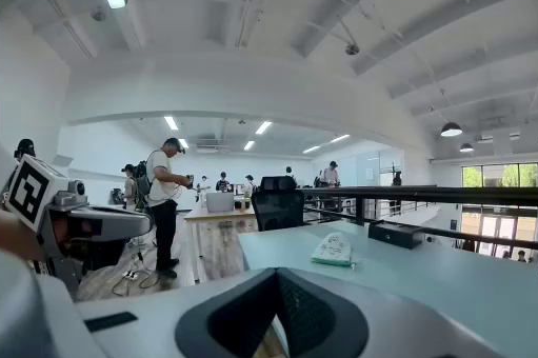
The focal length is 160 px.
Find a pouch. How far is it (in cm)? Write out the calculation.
Position in the image: (335, 249)
Edges: (317, 246), (351, 251)
Size in pixels = √((351 − 317)² + (251 − 246)²) = 34 px
True size ≈ 13.7 cm
Depth = focal length × true size / size in pixels = 160 × 13.7 / 34 = 64.5 cm
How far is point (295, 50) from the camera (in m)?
2.538
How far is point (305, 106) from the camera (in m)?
2.759
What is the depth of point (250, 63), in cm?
232.8
